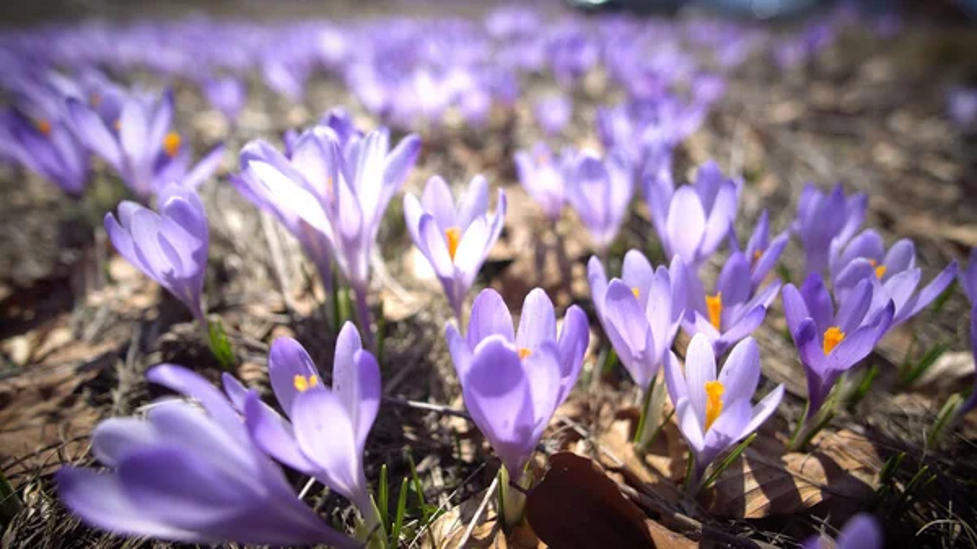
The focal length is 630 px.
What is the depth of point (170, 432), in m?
0.128
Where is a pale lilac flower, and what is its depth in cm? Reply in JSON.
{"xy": [318, 414], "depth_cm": 14.2}
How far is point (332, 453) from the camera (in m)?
0.148
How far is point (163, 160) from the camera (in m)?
0.280
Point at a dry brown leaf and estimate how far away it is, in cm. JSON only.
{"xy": [795, 478], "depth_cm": 19.0}
